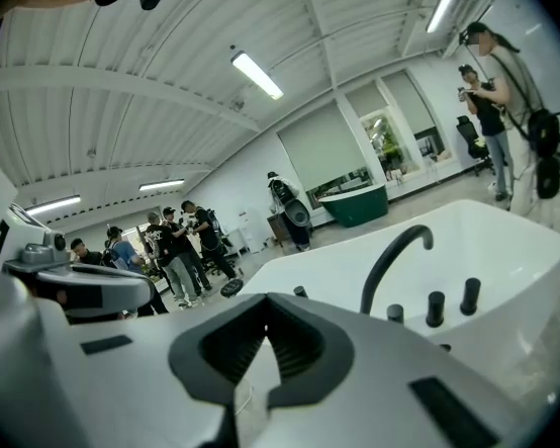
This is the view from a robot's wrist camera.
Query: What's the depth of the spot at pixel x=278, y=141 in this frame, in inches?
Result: Around 133.0 in
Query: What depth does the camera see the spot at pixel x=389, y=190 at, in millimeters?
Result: Around 2819 mm
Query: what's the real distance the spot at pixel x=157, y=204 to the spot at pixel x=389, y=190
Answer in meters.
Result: Around 6.299 m
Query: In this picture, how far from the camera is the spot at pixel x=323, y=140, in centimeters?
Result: Around 311.6 cm
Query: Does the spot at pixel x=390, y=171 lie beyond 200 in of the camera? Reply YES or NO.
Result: NO
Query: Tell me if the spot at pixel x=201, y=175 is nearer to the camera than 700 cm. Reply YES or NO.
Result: YES
